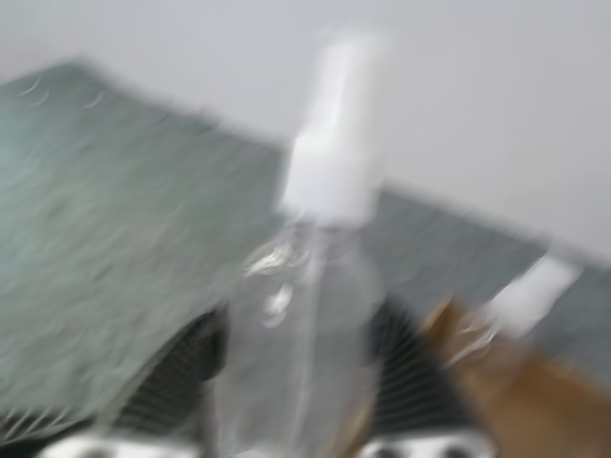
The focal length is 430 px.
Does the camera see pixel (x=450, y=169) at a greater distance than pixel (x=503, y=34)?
yes
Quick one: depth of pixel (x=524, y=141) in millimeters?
397
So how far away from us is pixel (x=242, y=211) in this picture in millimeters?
415
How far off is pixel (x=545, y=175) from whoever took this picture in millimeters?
401
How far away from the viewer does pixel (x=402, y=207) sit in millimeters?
444
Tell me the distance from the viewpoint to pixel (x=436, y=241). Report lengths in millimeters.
418
